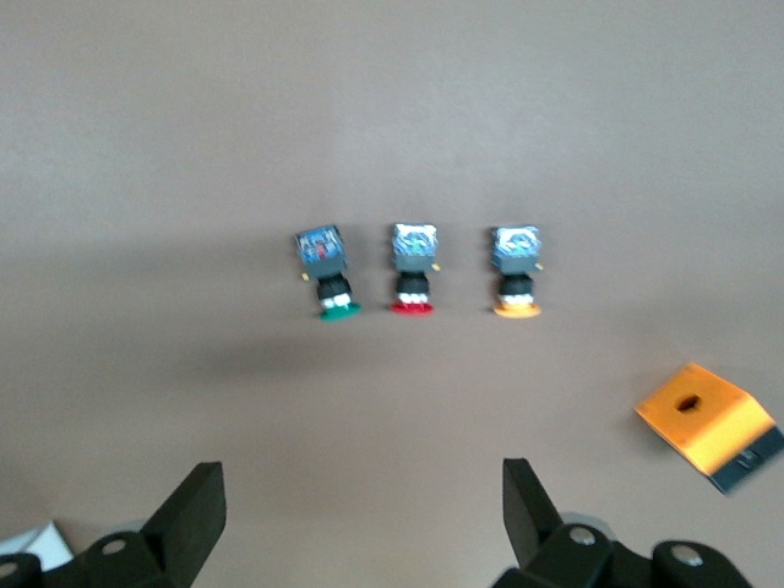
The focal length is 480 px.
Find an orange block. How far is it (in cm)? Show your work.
Position in the image: (708, 426)
Edge pixels: (681, 456), (745, 392)
Span in pixels = √((745 − 681)² + (456 − 392)²) = 91 px
Actual span ≈ 7.4 cm
Depth = focal length × actual span / span in pixels = 480 × 7.4 / 91 = 39.0 cm
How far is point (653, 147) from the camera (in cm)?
40.5
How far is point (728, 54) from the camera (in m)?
0.390
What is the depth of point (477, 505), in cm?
48.2
